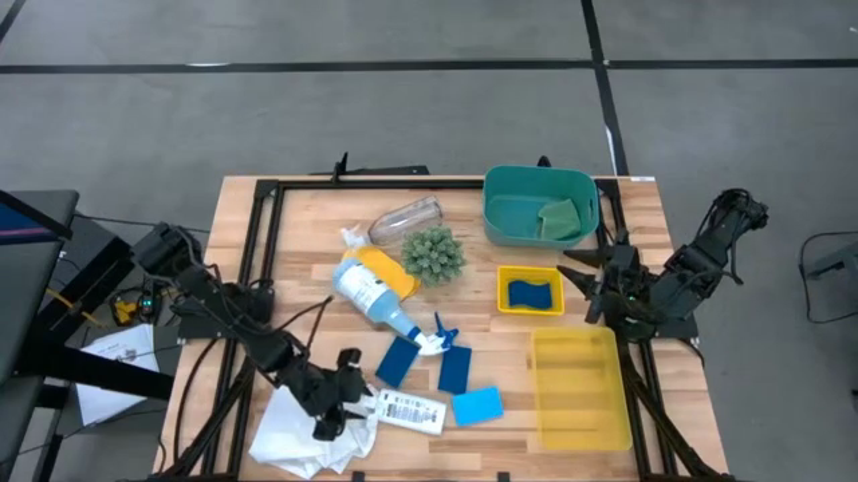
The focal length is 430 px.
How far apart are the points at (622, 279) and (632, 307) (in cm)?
27.6
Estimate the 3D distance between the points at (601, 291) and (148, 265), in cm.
74.4
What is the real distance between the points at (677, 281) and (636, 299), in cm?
10.1
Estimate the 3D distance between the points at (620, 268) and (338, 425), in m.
0.573
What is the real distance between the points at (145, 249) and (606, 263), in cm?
77.5
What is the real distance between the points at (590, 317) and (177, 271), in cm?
70.4
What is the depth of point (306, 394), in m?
0.702
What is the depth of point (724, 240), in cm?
72.7
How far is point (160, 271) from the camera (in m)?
0.689
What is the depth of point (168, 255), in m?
0.682
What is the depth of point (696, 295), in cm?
62.8
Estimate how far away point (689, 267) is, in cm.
69.8
